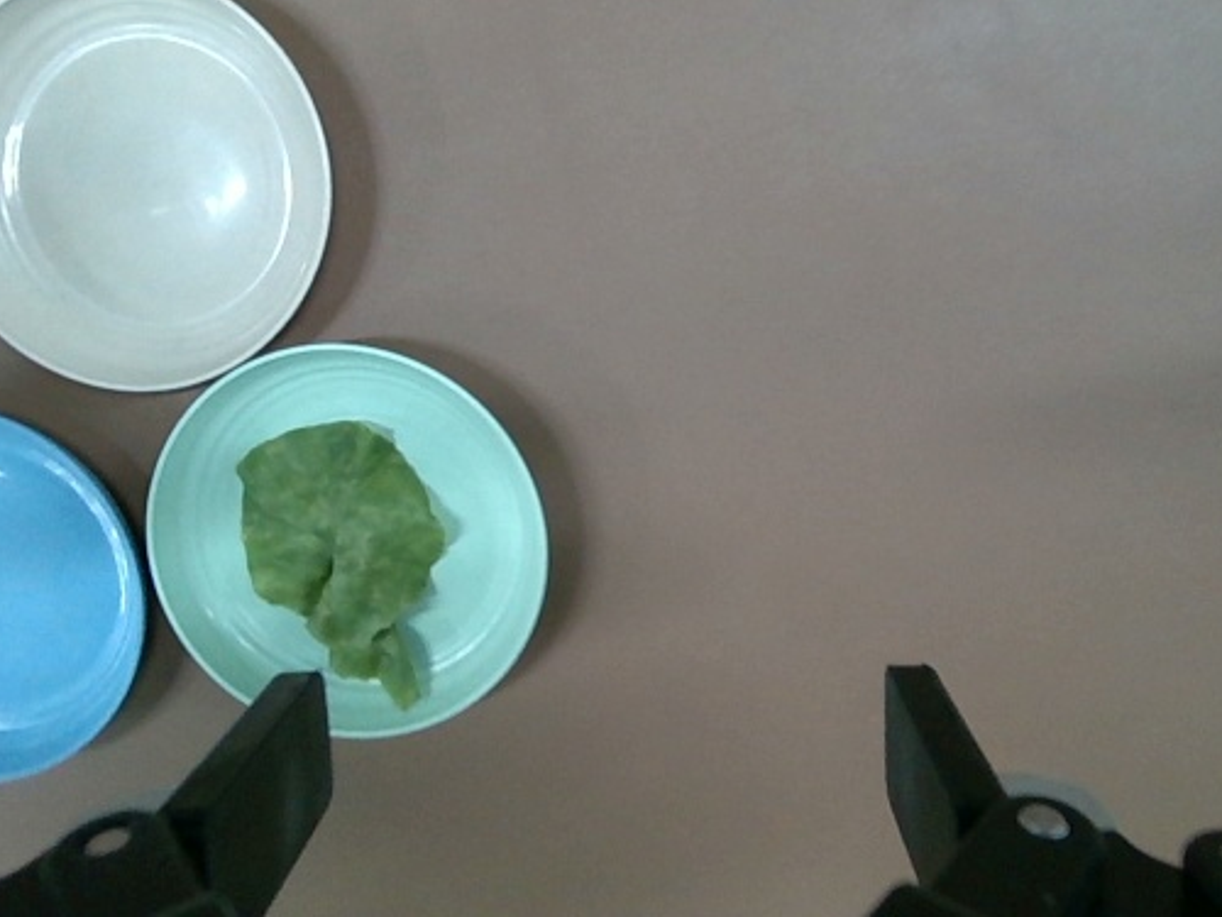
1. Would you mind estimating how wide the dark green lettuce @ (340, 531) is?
3.9 inches
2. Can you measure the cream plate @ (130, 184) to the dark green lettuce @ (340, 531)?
7.7 inches
